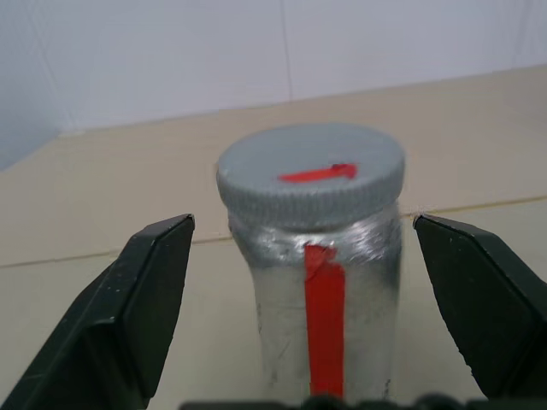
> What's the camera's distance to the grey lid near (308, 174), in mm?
roughly 68 mm
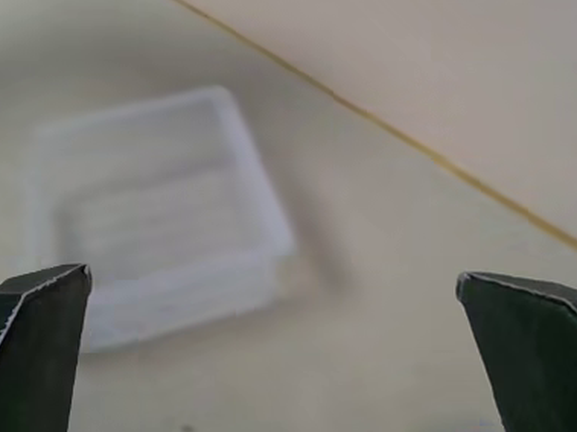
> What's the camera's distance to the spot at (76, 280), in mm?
roughly 94 mm
